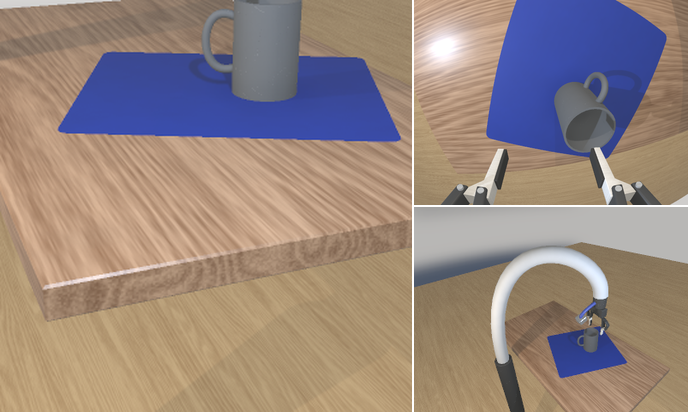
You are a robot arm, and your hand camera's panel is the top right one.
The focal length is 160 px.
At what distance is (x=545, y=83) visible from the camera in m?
0.287

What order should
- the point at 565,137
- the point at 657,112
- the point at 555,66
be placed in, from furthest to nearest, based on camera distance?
the point at 657,112 → the point at 555,66 → the point at 565,137

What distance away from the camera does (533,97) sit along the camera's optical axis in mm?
296

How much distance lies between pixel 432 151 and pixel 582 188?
1953 mm

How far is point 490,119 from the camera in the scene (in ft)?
1.004

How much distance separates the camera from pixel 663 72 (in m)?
0.300

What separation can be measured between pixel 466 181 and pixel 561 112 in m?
2.037

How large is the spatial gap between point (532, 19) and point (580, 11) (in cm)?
8.4

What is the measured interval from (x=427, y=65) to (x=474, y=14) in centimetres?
14.1

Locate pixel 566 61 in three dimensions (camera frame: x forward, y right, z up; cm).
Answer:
(27.4, 2.8, 7.3)

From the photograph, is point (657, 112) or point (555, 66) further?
point (657, 112)

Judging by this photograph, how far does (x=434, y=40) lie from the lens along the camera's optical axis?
22.6 cm

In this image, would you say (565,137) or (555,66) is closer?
(565,137)

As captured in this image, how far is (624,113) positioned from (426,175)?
249.9 centimetres

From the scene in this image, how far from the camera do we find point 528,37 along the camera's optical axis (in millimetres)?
250

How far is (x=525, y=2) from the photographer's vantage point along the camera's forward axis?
0.223 metres

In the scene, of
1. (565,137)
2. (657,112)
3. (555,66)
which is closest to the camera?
(565,137)

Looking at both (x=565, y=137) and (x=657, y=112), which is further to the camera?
(x=657, y=112)

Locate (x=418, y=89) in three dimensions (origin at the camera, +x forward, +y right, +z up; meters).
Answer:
(0.258, -0.292, 0.031)

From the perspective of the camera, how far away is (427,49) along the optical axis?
0.753 feet

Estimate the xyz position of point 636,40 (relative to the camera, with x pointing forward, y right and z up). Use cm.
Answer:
(26.5, 17.2, 12.7)

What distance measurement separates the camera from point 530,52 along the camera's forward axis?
26.1 centimetres

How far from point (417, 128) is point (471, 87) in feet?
5.443
